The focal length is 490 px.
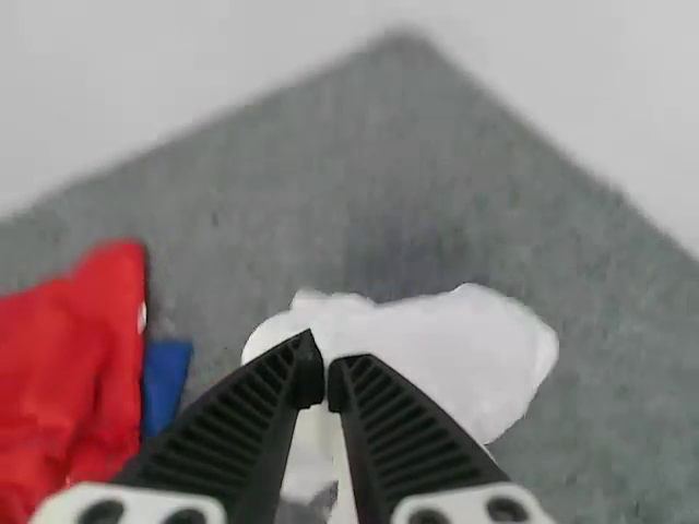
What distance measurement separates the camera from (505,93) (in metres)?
0.45

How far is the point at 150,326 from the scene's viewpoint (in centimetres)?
38.3

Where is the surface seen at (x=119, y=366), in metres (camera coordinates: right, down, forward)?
(-0.167, 0.080, 0.369)

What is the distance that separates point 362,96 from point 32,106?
0.883 ft

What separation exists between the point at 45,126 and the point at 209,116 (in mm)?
131

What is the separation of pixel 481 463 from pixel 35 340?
1.292ft

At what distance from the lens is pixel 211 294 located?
1.281 ft

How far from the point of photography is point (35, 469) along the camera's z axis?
1.119 feet

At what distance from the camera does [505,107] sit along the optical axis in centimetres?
44.5

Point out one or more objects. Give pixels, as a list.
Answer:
- white shirt (437, 337)

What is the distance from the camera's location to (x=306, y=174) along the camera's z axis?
1.412 feet

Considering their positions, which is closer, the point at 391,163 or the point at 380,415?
the point at 380,415

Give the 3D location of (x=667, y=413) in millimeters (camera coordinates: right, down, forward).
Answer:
(219, 105, 336)

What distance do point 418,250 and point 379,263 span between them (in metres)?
0.03

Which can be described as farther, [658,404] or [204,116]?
[204,116]

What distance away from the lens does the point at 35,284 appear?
0.41 metres

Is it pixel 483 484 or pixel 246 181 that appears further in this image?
pixel 246 181

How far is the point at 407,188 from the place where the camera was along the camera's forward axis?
41.8 cm
